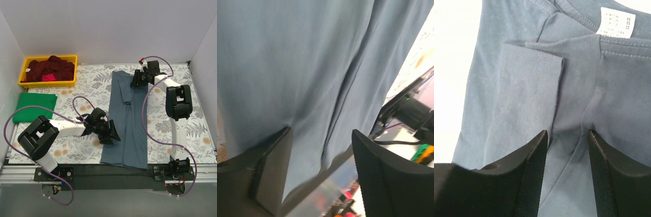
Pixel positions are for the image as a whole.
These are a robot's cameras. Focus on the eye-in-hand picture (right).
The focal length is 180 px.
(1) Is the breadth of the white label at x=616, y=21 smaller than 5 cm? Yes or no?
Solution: yes
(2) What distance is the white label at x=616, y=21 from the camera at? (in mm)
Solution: I'd say 128 mm.
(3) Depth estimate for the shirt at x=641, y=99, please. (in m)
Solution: It's about 0.132 m away.
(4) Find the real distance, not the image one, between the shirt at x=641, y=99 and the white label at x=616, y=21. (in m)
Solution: Around 0.060 m.
